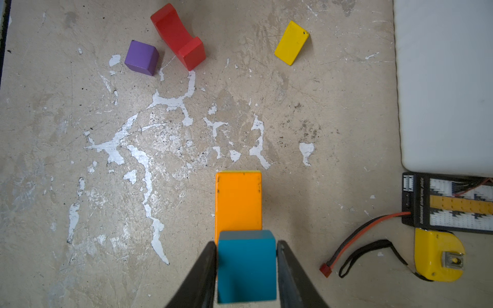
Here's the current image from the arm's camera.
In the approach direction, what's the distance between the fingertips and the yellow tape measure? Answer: 76 mm.
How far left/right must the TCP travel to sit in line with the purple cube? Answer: 125 mm left.
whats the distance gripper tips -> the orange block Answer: 26 mm.
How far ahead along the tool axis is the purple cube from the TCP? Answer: 177 mm.
